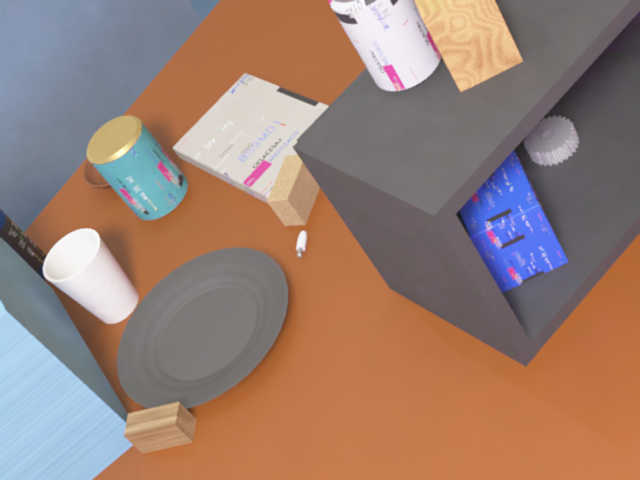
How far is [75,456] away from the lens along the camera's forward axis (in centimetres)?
115.5

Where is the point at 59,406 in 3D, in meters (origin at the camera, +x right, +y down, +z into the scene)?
(-0.245, 0.157, 1.117)

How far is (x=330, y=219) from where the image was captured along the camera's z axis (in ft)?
4.14

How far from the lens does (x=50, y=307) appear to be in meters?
1.29

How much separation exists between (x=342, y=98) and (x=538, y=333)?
0.26 metres

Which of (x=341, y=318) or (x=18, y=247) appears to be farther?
(x=18, y=247)

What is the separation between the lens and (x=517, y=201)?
101.6 centimetres

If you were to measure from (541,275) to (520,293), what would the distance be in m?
0.03

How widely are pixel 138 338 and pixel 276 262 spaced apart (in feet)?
0.55

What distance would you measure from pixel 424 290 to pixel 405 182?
0.17 m

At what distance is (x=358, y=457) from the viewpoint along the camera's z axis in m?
1.04

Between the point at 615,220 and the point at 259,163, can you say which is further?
the point at 259,163

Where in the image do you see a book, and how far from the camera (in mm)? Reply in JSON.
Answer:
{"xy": [249, 134], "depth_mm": 1394}

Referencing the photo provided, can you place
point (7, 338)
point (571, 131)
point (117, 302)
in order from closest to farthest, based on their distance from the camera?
point (7, 338)
point (571, 131)
point (117, 302)

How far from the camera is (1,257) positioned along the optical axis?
48.84 inches

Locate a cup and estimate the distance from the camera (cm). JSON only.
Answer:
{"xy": [95, 279], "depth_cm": 126.1}

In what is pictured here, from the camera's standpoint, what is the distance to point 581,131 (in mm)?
1151

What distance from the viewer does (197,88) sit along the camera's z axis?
1543mm

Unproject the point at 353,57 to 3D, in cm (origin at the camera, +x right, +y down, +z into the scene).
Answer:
(4.0, -22.0, 142.8)
